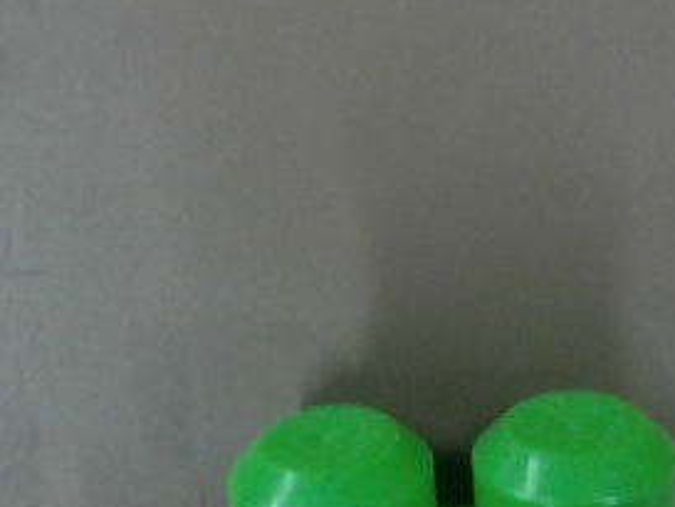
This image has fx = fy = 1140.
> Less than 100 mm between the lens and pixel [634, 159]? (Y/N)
N.
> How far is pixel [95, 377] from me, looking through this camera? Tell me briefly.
The range from the camera to pixel [95, 377] is 16.6 cm.
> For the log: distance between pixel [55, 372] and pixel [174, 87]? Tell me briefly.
As the crow flies, pixel [55, 372] to pixel [174, 87] is 4.5 cm.
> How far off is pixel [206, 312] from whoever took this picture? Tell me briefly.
The range from the camera to pixel [206, 312] is 16.2 cm.
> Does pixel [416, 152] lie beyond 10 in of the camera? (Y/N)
N.
